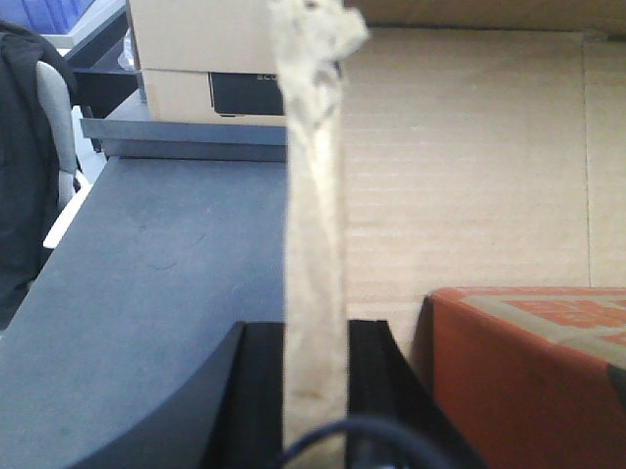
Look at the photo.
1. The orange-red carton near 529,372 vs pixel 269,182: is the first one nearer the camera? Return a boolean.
true
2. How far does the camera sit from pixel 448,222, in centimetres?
26.4 cm
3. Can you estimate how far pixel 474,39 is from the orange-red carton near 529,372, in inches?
7.2 in
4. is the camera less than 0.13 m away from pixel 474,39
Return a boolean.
false
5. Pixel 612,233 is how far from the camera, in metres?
0.277 m
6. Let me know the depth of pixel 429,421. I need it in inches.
3.0 in
